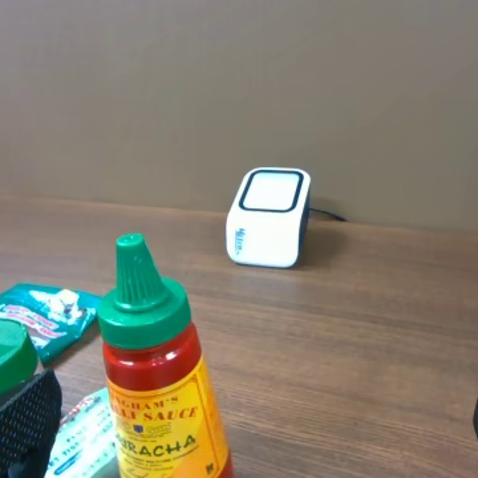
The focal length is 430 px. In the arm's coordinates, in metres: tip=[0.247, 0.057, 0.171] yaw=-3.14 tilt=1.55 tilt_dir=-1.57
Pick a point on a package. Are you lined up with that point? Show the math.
Package: pixel (84, 444)
Going straight down, the gripper lands: below the picture
Offset right in the picture: about -0.119 m
Offset up in the picture: about 0.109 m
Picture right, in the arm's axes = (cos(yaw), sin(yaw)) = (cos(-3.14), sin(-3.14)) = (-1.000, -0.002)
Picture up, in the arm's axes = (-sin(yaw), cos(yaw)) = (0.002, -1.000)
Move = offset right * picture right + offset up * picture up = -0.119 * (-1.000, -0.002) + 0.109 * (0.002, -1.000) = (0.119, -0.109) m
Target = tip + move = (0.247, 0.057) + (0.119, -0.109) = (0.366, -0.052) m
Distance to move = sqrt(0.119^2 + (-0.109)^2) = 0.161 m
Lined up (within 0.02 m)? 0.161 >= 0.02, so no
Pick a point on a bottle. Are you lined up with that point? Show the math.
Bottle: pixel (170, 429)
Going straight down, the gripper lands: below the picture
Offset right in the picture: about -0.049 m
Offset up in the picture: about 0.068 m
Picture right, in the arm's axes = (cos(yaw), sin(yaw)) = (cos(-3.14), sin(-3.14)) = (-1.000, -0.002)
Picture up, in the arm's axes = (-sin(yaw), cos(yaw)) = (0.002, -1.000)
Move = offset right * picture right + offset up * picture up = -0.049 * (-1.000, -0.002) + 0.068 * (0.002, -1.000) = (0.049, -0.068) m
Target = tip + move = (0.247, 0.057) + (0.049, -0.068) = (0.296, -0.011) m
Distance to move = sqrt(0.049^2 + (-0.068)^2) = 0.084 m
Lined up (within 0.02 m)? 0.084 >= 0.02, so no
